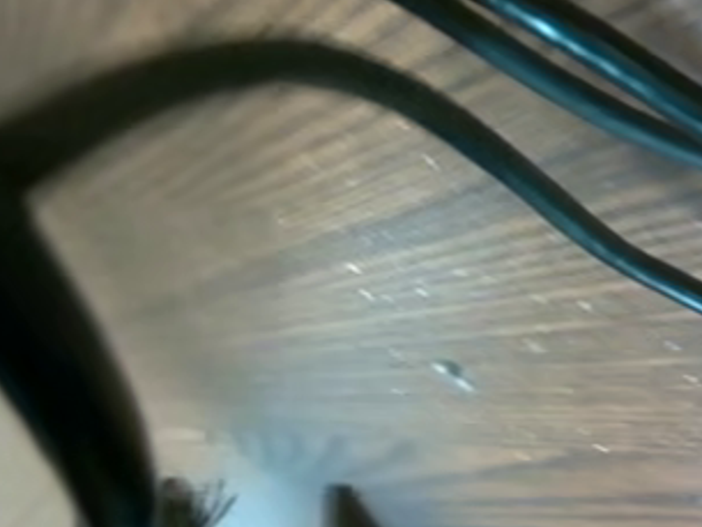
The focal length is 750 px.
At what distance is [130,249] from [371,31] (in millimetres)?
166

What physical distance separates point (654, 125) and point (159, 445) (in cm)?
46.4

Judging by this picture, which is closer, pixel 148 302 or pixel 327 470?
pixel 148 302

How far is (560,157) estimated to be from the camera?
5.24 inches

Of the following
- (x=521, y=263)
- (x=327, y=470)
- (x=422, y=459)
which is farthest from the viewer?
(x=327, y=470)

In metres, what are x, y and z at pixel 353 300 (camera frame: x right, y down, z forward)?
(0.000, 0.010, 0.210)

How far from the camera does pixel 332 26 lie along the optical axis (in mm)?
135

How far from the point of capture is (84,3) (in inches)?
6.55

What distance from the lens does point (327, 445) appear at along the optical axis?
1.056ft

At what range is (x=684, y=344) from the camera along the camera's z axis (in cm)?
15.5

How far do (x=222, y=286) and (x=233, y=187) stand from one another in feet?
0.202

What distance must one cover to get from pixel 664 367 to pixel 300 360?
0.131m

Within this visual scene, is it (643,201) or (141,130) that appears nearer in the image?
(643,201)

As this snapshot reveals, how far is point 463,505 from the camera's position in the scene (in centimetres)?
29.0

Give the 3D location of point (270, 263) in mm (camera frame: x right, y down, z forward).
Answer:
(-24, 0, 220)

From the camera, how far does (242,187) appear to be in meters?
0.194

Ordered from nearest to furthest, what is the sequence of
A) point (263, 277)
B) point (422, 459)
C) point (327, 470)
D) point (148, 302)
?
point (263, 277)
point (422, 459)
point (148, 302)
point (327, 470)

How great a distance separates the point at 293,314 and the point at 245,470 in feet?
0.754

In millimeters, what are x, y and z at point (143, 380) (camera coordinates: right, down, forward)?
(-115, 65, 405)

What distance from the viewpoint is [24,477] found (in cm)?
79.1

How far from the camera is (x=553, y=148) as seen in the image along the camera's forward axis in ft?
0.435

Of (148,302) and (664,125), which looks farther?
(148,302)

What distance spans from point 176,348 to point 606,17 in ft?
0.852
